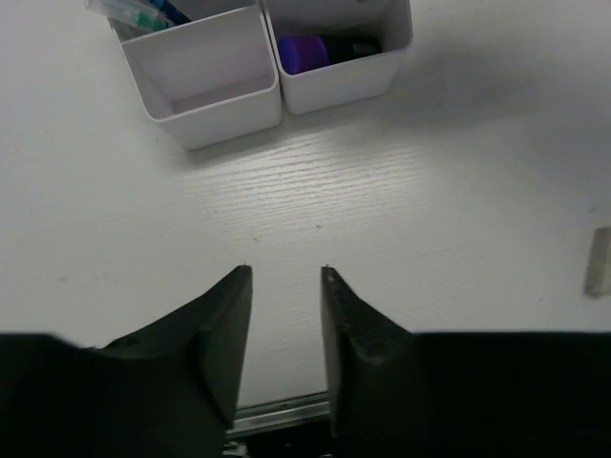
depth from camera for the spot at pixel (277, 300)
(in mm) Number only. 313
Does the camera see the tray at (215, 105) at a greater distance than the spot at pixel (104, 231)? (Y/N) N
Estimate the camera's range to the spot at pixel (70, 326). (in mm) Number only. 317
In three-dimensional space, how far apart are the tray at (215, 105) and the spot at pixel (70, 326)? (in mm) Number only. 226
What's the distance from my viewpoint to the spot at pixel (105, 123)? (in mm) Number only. 330
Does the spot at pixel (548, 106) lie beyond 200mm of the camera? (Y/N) Y
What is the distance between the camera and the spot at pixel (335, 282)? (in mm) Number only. 121
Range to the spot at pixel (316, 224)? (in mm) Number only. 317
